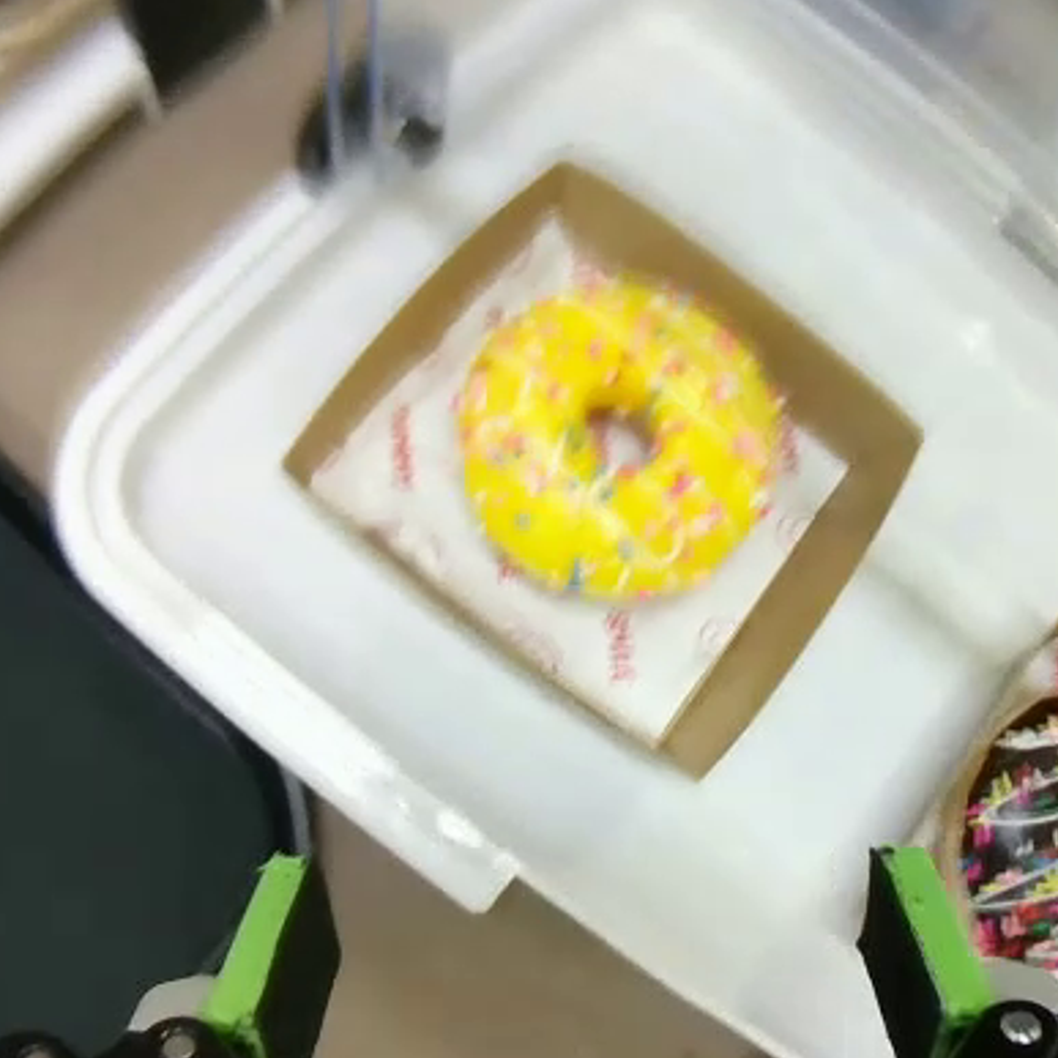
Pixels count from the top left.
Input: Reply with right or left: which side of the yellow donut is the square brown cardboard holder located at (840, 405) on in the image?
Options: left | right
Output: right
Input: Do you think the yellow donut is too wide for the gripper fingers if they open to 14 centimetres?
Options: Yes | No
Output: No
